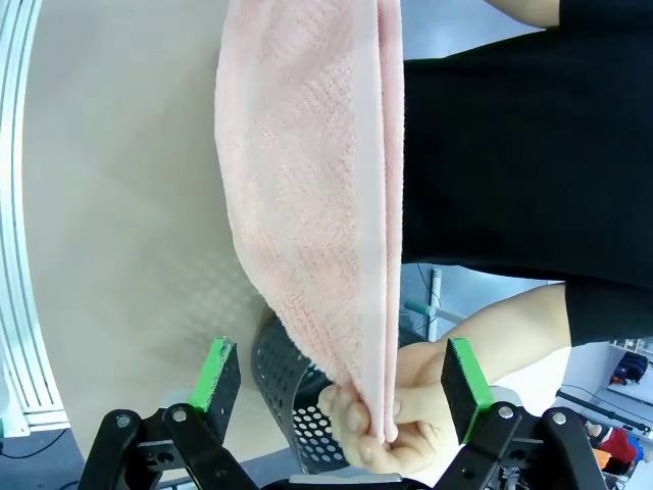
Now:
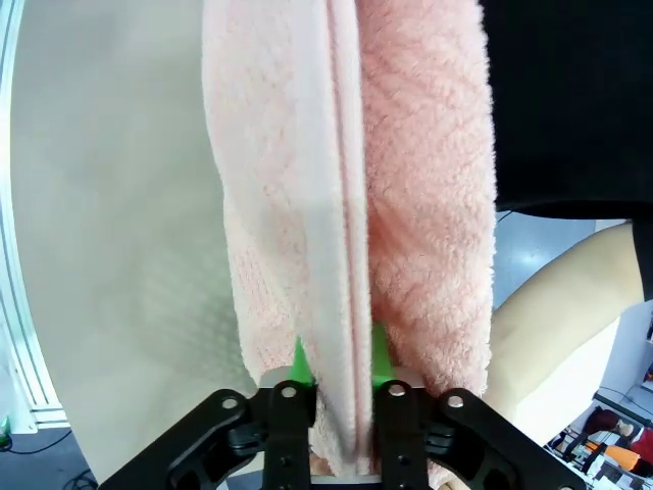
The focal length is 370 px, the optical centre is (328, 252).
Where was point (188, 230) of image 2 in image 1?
[183, 236]
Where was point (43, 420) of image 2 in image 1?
[36, 422]
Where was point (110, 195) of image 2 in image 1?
[114, 204]
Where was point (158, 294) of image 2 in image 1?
[156, 294]
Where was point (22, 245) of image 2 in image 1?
[31, 249]
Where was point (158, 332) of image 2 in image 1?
[155, 329]
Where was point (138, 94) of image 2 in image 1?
[140, 115]
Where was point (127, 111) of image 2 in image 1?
[130, 130]
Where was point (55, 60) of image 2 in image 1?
[65, 80]
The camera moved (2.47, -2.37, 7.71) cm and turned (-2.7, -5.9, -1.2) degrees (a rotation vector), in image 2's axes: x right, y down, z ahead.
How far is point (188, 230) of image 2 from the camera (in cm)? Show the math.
Same point in image 1: (183, 236)
Lens distortion: too large to triangulate
Depth by eye ≈ 47.0 cm
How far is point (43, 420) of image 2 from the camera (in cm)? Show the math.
Same point in image 1: (36, 422)
Lens distortion: too large to triangulate
Depth by eye ≈ 52.9 cm
